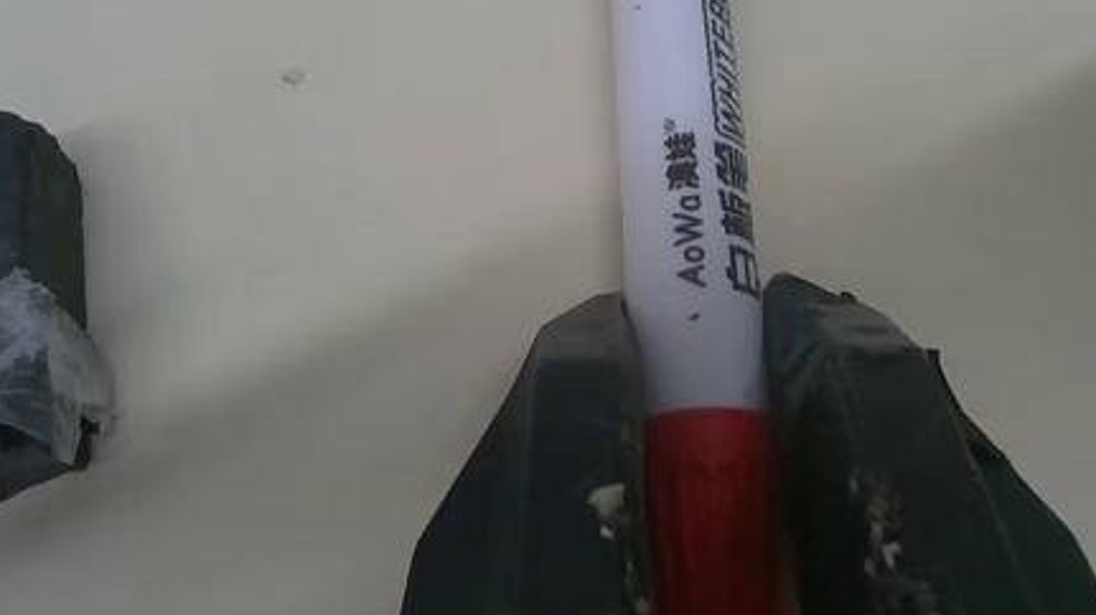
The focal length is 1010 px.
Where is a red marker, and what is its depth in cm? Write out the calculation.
Location: (685, 161)
Edge pixels: (625, 277), (757, 268)
Size in the image = √((757 − 625)² + (277 − 268)²) = 132 px
Physical size ≈ 1.3 cm
Depth = focal length × physical size / size in the image = 1010 × 1.3 / 132 = 9.9 cm
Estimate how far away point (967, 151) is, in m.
0.11
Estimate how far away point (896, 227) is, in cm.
10.8
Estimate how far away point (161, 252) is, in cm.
10.8
